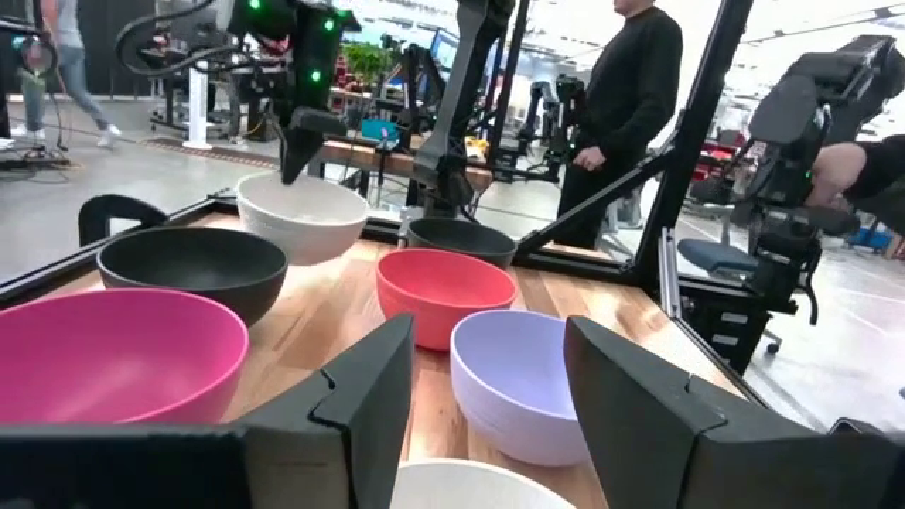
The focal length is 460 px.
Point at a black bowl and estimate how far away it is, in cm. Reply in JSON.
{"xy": [218, 263], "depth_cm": 47.6}
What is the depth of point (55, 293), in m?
0.440
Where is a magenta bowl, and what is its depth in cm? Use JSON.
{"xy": [120, 355], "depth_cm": 30.8}
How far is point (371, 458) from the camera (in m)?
0.073
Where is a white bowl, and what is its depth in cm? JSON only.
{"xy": [439, 482], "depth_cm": 23.1}
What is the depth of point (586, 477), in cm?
34.5
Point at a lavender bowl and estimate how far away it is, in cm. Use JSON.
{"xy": [511, 381], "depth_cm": 39.7}
